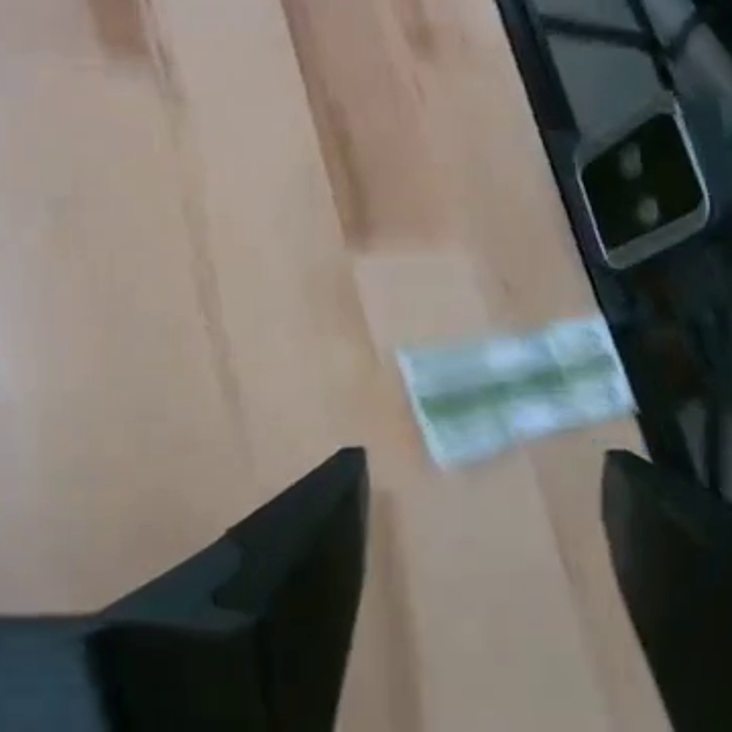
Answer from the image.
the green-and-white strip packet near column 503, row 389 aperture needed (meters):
0.03
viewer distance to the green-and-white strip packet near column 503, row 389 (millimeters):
208
